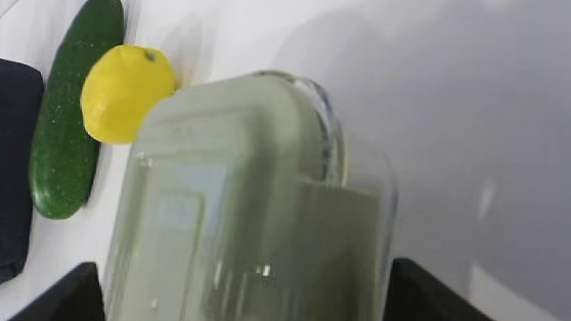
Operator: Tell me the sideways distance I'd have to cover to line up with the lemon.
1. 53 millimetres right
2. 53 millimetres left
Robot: 2
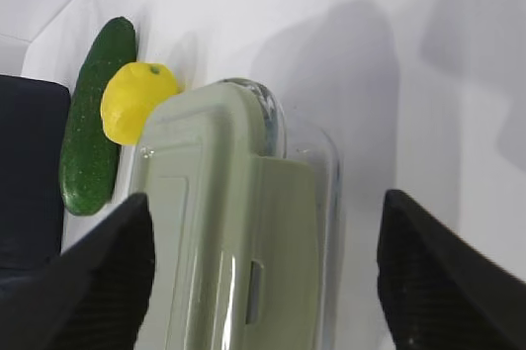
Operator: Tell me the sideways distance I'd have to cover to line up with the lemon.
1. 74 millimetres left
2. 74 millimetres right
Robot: 1
